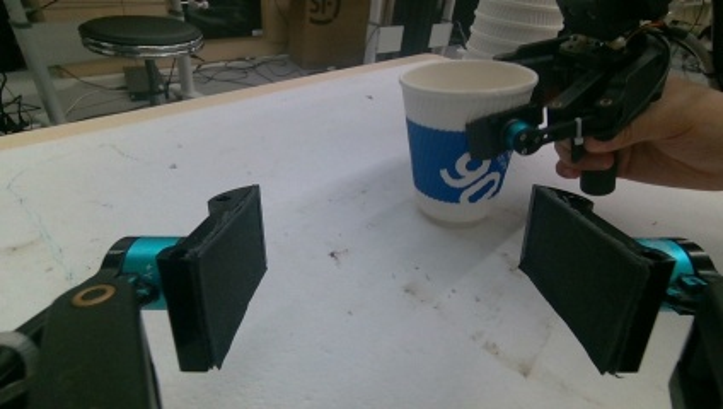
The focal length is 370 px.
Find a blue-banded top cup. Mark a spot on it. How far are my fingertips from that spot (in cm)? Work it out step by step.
Where the fingertips would meet: at (393, 229), depth ≈ 11.4 cm
Blue-banded top cup: at (447, 190), depth ≈ 24.2 cm
Ahead = object depth - fingertip depth = 24.2 - 11.4 = 12.8 cm
Right of the fingertips ≈ 4.7 cm
Down from the fingertips ≈ -1.7 cm
Total distance = √(ahead² + right² + down²) = √(12.8² + 4.7² + (-1.7)²) = 13.7 cm
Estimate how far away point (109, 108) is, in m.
1.759
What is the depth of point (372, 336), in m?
0.186
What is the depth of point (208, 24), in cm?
235.9
